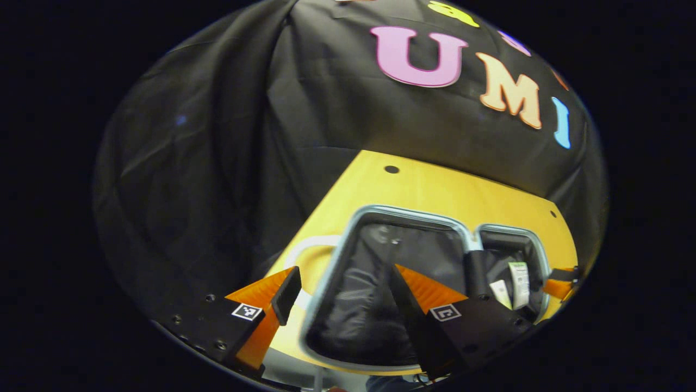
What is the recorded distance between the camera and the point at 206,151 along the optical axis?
1.227 feet

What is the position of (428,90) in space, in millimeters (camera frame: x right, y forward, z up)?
(262, 413, 405)

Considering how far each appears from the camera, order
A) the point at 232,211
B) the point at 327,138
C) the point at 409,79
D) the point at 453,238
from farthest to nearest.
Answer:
1. the point at 327,138
2. the point at 232,211
3. the point at 409,79
4. the point at 453,238

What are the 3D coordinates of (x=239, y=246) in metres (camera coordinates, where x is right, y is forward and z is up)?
(-0.456, 0.609, -0.224)

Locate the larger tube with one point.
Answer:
(519, 275)

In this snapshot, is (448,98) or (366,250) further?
(448,98)

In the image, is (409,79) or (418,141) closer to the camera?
(409,79)

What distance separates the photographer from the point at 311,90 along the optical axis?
1.721 ft

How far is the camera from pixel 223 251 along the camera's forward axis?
1.726 feet

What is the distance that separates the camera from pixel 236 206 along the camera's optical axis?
56.6 centimetres

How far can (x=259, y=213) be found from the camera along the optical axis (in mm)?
700

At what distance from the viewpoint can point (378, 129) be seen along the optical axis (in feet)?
1.920

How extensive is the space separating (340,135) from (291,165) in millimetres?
263

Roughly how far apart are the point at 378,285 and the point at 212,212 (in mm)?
559

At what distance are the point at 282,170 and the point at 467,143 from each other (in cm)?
76.9

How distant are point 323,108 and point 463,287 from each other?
71.8cm

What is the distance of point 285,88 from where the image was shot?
1.682 ft

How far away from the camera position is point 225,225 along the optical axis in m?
0.527

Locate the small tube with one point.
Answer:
(499, 294)
